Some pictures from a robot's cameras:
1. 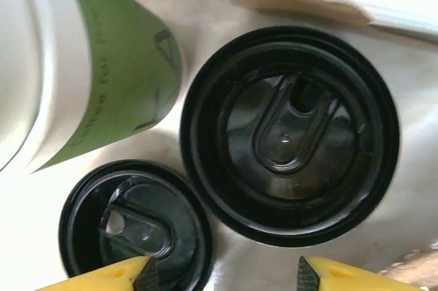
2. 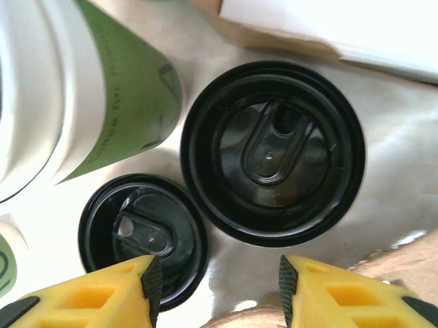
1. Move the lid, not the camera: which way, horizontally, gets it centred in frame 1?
Right
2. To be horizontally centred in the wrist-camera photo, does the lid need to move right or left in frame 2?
Right
